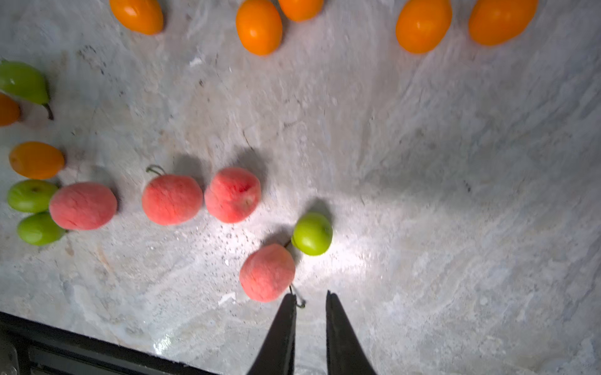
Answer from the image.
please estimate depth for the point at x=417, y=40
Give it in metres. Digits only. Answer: 0.134
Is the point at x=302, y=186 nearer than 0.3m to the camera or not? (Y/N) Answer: Y.
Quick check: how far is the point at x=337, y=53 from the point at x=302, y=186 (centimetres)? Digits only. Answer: 10.1
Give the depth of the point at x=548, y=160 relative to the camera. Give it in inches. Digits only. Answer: 5.9
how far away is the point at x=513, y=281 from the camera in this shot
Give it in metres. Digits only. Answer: 0.165
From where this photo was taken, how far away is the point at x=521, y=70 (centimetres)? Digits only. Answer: 14.5
